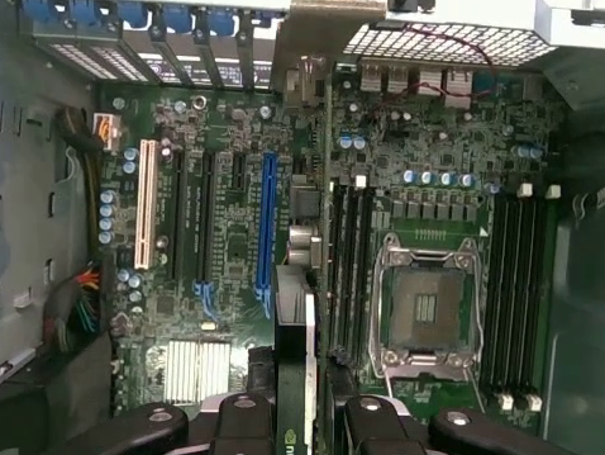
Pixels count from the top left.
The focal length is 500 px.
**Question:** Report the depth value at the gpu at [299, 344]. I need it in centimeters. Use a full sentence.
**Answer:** The gpu at [299, 344] has a depth from the camera of 13.4 cm.

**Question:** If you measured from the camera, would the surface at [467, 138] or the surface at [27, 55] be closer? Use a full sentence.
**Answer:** When the surface at [467, 138] and the surface at [27, 55] are compared by distance to the camera, the closer is the surface at [27, 55].

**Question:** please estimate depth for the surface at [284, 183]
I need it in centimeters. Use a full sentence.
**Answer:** From where the picture was taken, the surface at [284, 183] is about 34.4 cm away.

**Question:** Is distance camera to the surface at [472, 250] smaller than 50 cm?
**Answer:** yes

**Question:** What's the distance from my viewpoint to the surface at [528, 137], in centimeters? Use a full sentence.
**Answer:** The range from the camera to the surface at [528, 137] is 35.7 cm.

